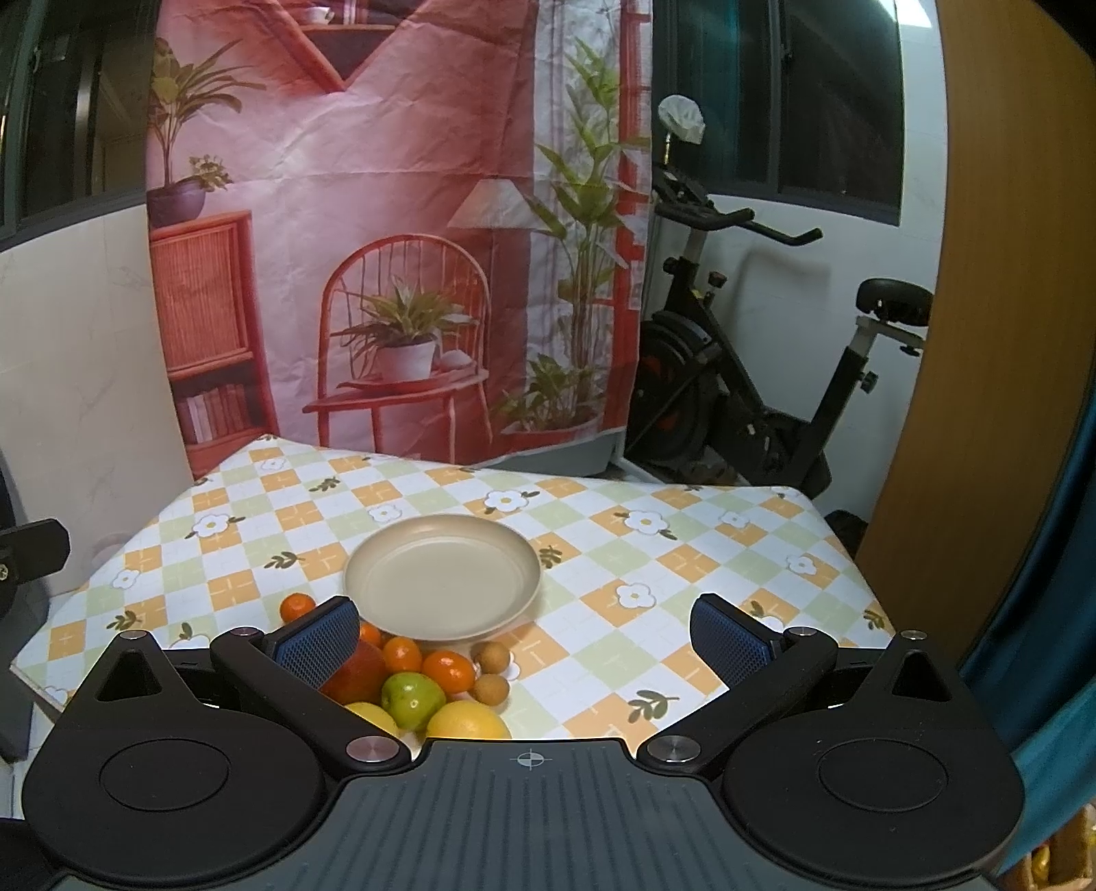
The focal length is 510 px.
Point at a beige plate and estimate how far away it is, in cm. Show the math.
Location: (443, 576)
Edge pixels: (344, 578), (540, 578)
Size in the image = 540 - 344 = 196 px
Real size ~ 19.6 cm
Depth = focal length * real size / size in the image = 510 * 19.6 / 196 = 51.0 cm
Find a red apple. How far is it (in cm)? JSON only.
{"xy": [359, 682], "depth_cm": 34.0}
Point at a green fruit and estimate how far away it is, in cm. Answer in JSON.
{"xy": [412, 697], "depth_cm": 34.3}
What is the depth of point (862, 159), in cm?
104.7
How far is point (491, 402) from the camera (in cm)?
129.9
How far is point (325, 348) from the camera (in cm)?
100.1
